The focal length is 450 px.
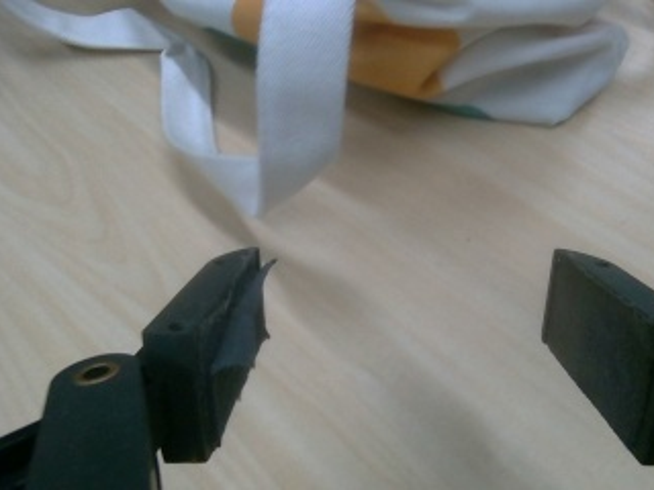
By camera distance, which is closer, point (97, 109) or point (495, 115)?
point (495, 115)

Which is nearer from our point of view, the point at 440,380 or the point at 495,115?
the point at 440,380

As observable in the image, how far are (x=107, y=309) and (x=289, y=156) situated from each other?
9.2cm

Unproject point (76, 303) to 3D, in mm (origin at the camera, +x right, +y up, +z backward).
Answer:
(-93, -22, -174)

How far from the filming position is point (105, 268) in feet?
0.59

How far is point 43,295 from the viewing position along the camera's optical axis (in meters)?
0.18

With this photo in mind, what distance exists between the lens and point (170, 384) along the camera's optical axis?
6.8 cm

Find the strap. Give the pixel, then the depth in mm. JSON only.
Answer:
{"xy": [293, 90], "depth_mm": 127}

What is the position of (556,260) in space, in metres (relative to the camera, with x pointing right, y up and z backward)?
(0.049, -0.003, -0.091)

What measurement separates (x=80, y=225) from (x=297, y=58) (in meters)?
0.13

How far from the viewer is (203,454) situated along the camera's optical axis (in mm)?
70

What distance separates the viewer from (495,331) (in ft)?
0.49

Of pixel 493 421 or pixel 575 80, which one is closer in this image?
pixel 493 421

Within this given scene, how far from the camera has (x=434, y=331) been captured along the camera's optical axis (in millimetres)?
152

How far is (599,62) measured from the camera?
0.19 meters

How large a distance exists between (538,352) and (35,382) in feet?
0.56

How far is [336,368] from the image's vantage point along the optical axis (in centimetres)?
14.9

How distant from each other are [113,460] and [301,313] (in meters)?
0.11
